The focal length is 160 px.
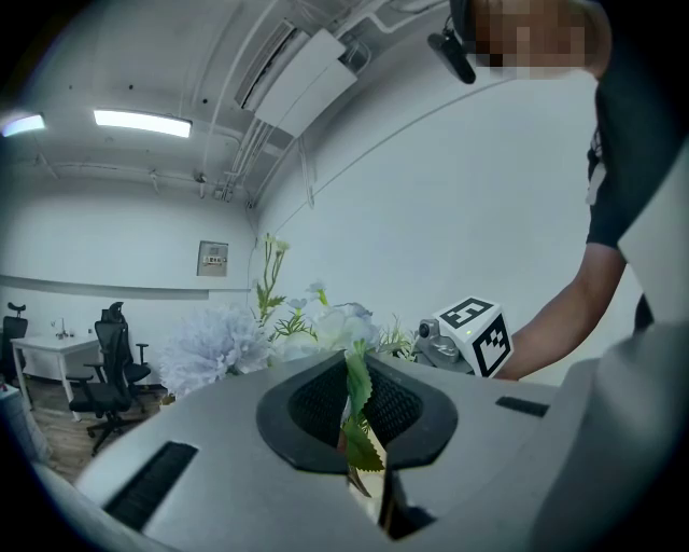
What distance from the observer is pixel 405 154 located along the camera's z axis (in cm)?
78.1

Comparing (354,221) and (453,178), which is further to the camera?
(354,221)

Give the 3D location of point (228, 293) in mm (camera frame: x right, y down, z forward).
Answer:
(-1819, 235, 2152)

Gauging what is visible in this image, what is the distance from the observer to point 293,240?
158.9 cm

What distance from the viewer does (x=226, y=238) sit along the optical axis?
7.263 feet

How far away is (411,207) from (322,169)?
3.384ft

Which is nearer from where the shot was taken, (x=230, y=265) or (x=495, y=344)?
(x=495, y=344)

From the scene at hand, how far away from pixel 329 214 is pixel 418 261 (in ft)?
2.585

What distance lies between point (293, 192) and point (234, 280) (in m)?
1.627

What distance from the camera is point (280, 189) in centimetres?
195.8

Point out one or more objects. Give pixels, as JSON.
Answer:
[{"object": "serrated green leaf", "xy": [359, 392]}]

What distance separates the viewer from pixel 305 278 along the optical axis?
1.396m

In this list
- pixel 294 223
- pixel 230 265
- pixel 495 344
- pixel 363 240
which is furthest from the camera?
pixel 230 265

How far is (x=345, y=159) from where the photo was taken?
1.129 m

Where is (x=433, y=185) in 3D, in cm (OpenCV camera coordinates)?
(41.3, -45.1, 68.3)

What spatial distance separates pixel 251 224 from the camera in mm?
2526

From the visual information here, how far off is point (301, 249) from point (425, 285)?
3.715ft

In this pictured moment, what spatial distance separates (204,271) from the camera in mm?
1930
